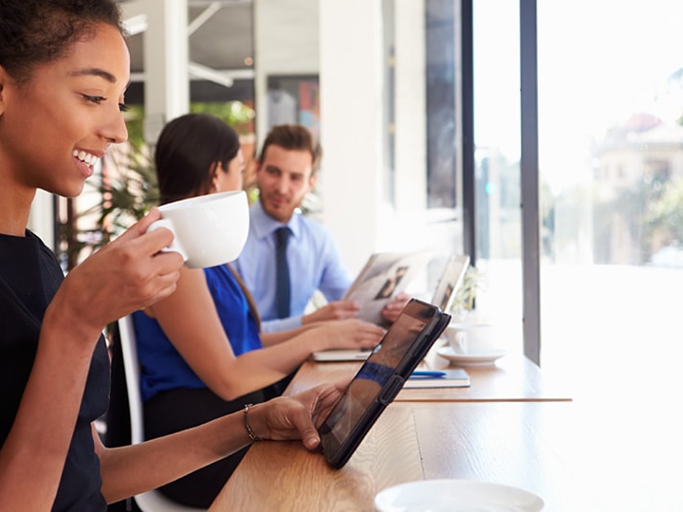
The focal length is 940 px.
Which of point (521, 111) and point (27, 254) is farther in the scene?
point (521, 111)

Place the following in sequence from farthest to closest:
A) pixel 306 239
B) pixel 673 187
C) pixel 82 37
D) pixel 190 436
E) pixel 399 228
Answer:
pixel 399 228
pixel 306 239
pixel 673 187
pixel 190 436
pixel 82 37

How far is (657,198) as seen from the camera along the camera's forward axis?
2278mm

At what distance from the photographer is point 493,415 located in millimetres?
1564

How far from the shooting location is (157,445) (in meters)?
1.42

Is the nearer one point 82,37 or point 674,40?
point 82,37

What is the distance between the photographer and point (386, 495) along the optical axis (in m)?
0.97

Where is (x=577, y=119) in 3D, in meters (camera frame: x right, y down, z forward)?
(0.71, -0.41, 2.84)

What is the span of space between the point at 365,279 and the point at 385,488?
1.67 meters

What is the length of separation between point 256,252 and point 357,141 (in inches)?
47.8

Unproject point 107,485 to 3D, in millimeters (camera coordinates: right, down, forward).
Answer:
(-342, 337, 1364)

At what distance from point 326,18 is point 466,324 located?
108 inches

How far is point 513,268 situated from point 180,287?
176 cm

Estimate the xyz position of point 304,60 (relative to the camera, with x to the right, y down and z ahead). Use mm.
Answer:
(-213, -1112, 5328)

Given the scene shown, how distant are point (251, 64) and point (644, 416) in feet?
13.2

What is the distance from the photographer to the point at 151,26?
5.45 m

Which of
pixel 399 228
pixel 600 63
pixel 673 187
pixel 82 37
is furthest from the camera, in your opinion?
pixel 399 228

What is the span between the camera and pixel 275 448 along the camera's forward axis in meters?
1.34

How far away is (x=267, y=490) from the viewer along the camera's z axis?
1101 mm

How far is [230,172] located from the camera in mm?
2619

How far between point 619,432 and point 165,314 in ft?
3.58

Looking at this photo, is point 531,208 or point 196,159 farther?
point 531,208

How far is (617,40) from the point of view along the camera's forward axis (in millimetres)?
2533
